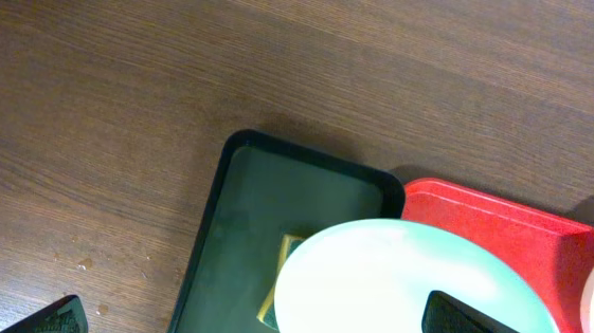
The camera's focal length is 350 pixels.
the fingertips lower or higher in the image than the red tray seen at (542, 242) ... lower
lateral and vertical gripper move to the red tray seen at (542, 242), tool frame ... right 33cm / down 15cm
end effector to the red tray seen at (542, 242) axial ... 25cm
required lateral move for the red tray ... right
